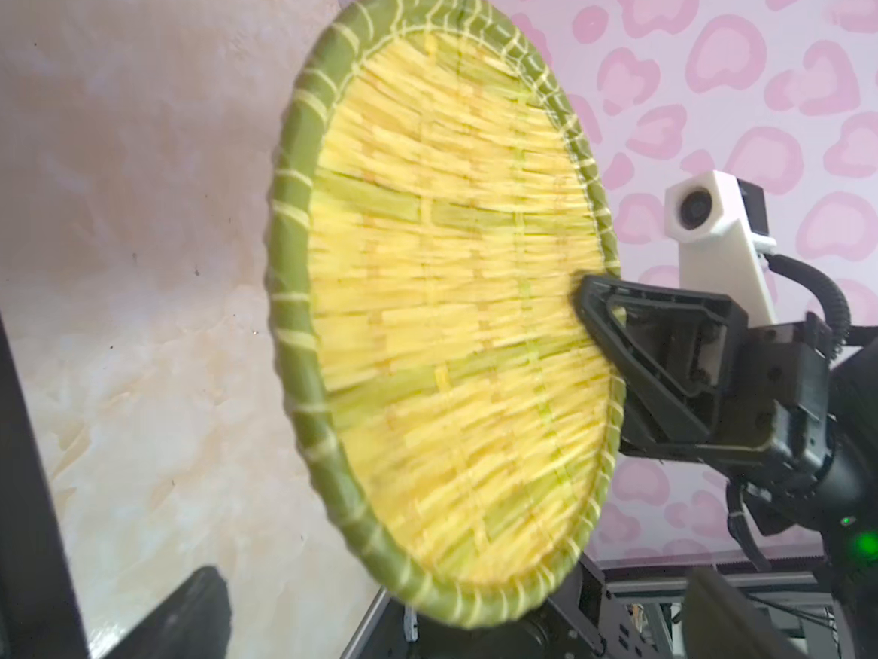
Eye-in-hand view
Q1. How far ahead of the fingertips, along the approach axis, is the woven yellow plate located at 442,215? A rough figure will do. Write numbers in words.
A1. Nine centimetres

